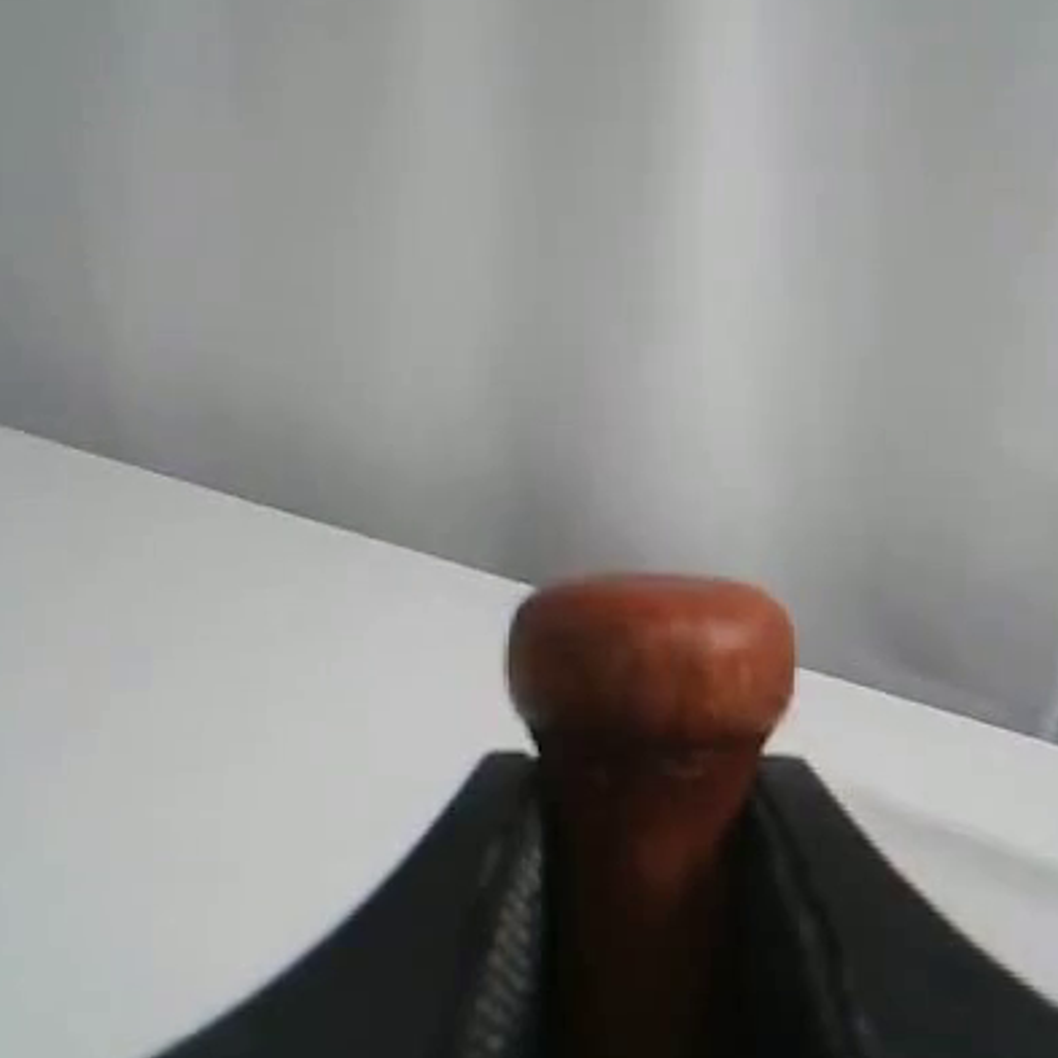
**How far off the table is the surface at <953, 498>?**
0.067 metres

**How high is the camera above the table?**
0.242 metres

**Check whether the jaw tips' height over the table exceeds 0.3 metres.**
no

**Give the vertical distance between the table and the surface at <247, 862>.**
0.000 metres

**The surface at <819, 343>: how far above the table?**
0.134 metres

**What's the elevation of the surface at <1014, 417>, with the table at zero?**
0.112 metres

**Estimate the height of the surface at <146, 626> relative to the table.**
0.000 metres

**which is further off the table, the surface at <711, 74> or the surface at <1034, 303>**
the surface at <711, 74>

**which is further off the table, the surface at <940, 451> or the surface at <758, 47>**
the surface at <758, 47>

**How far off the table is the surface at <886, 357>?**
0.132 metres

